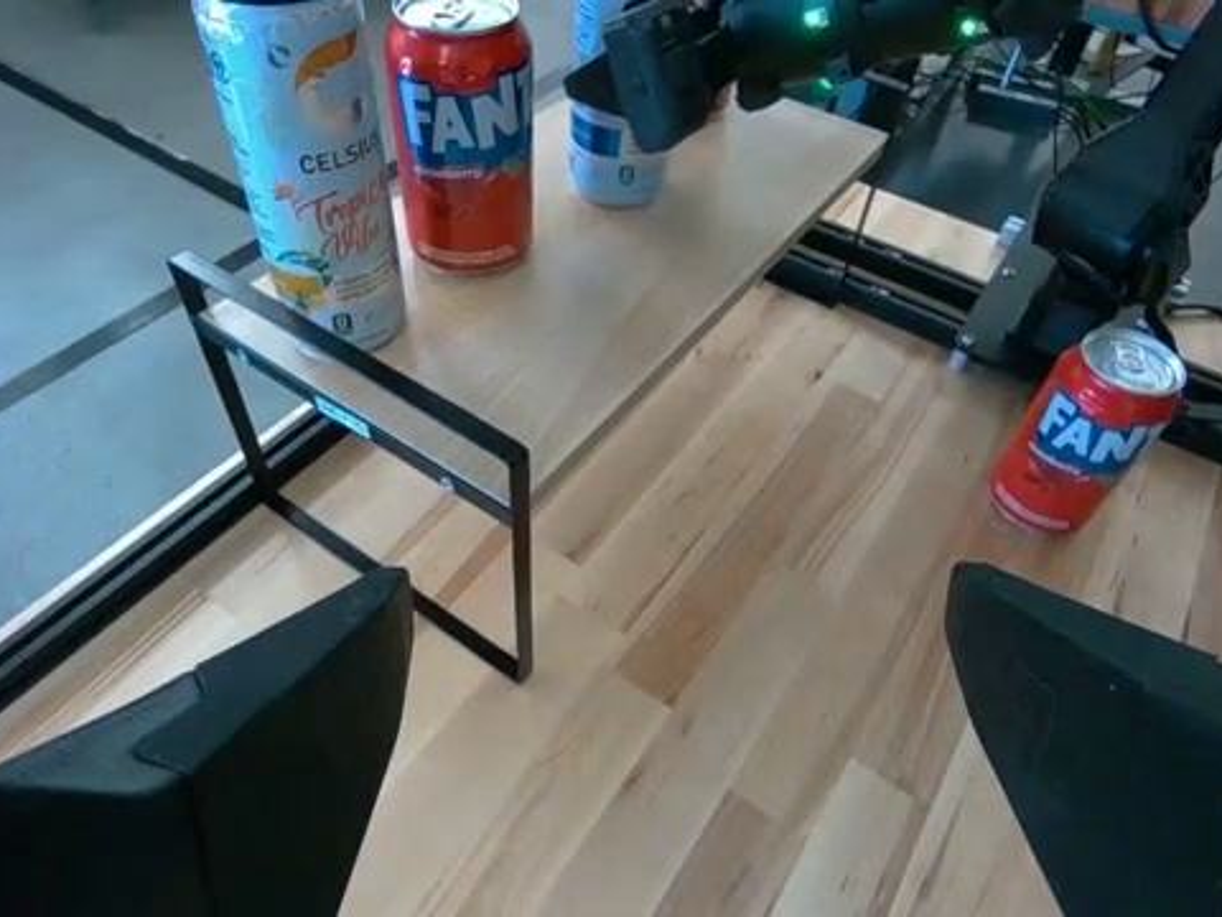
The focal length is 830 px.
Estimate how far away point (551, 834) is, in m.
0.390
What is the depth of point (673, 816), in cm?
39.9
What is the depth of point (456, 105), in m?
0.350
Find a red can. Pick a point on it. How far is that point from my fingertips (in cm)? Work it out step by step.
Where the fingertips would meet: at (684, 610), depth ≈ 11.0 cm
Red can: at (456, 39), depth ≈ 33.6 cm
Forward = object depth - fingertip depth = 33.6 - 11.0 = 22.6 cm
Right of the fingertips ≈ -7.2 cm
Down from the fingertips ≈ -19.4 cm
Total distance = sqrt(forward^2 + right^2 + down^2) = sqrt(22.6^2 + (-7.2)^2 + (-19.4)^2) = 30.6 cm
